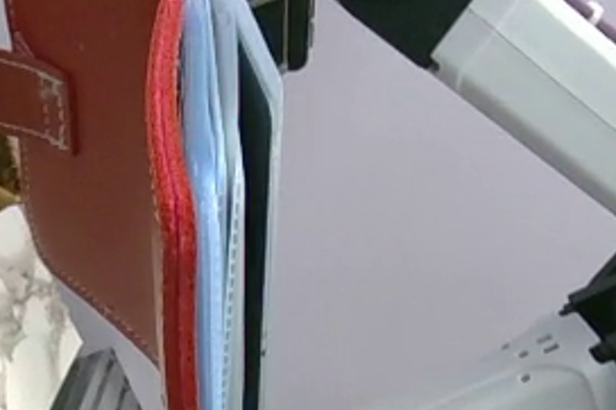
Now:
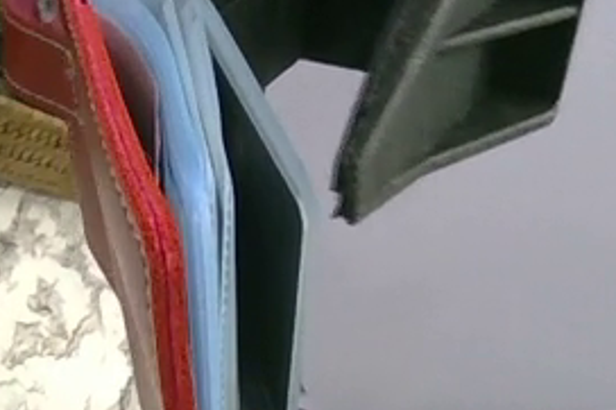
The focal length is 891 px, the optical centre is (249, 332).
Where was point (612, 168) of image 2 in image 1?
[414, 195]
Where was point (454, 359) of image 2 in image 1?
[290, 384]
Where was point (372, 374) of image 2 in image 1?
hidden
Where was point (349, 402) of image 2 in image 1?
out of view
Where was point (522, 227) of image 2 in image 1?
[340, 255]
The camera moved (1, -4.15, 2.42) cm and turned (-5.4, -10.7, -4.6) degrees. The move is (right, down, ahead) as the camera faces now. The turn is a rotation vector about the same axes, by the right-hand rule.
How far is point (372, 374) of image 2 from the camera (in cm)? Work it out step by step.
In image 1: hidden, so can't triangulate
Depth ≈ 78.7 cm
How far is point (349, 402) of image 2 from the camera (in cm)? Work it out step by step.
In image 1: out of view, so can't triangulate
Depth ≈ 80.5 cm
